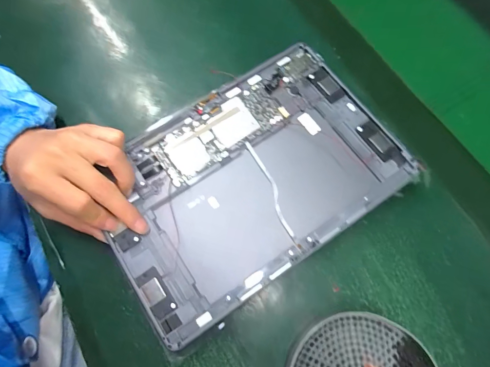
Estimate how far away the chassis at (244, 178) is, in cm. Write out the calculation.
Edges: (123, 269), (358, 99)
Actual size ≈ 25.7 cm
Apparent size = √((358 - 123)² + (269 - 99)²) = 290 px
Focal length ≈ 320 px
Depth = focal length · actual size / apparent size = 320 · 25.7 / 290 = 28.4 cm
